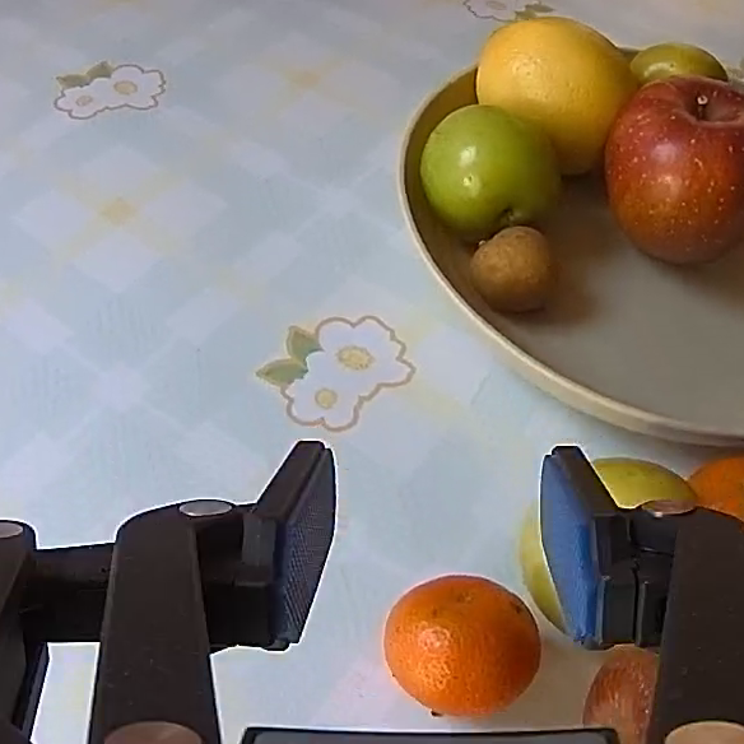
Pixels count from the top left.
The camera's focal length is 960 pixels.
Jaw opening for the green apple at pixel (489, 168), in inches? Approximately 1.7 in
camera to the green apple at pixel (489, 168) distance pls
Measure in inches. Approximately 11.8 in
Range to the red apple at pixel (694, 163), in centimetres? Approximately 28.6 cm
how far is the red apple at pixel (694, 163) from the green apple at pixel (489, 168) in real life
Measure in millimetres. Approximately 64 mm
